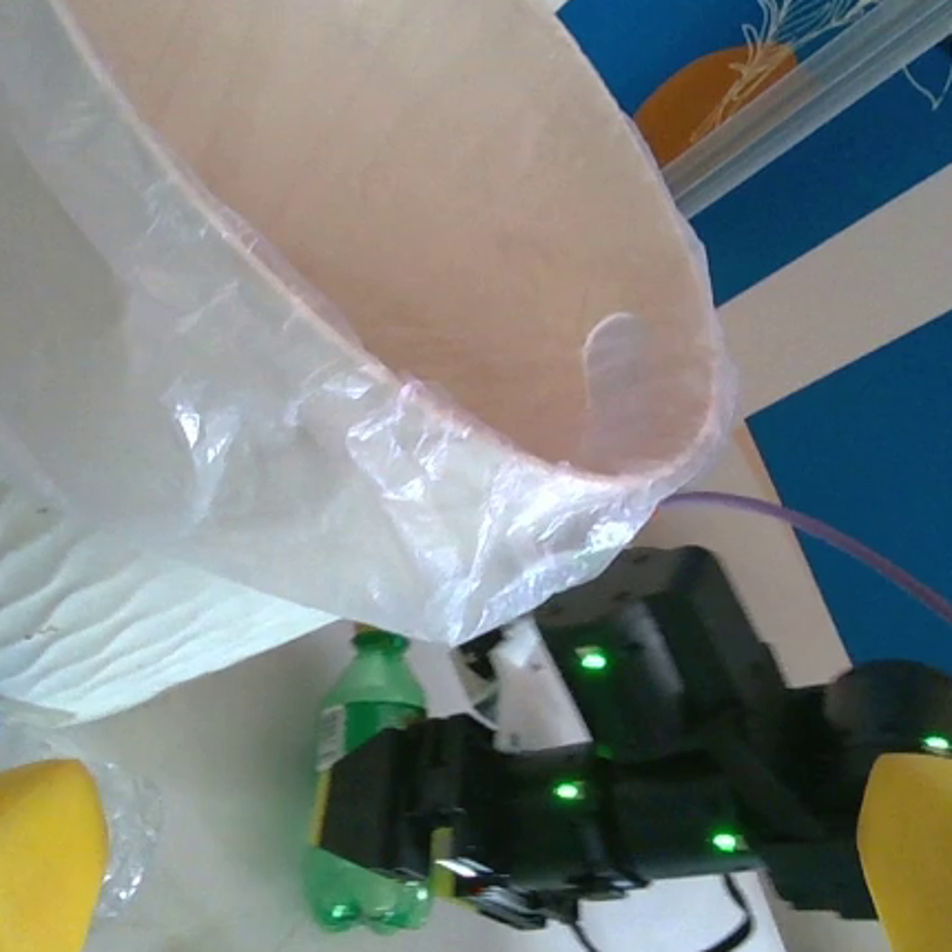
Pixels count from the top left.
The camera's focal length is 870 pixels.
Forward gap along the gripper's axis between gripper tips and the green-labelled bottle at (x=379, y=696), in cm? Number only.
27
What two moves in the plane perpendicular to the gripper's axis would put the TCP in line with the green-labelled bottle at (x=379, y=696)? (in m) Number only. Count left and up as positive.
[0.05, -0.21]
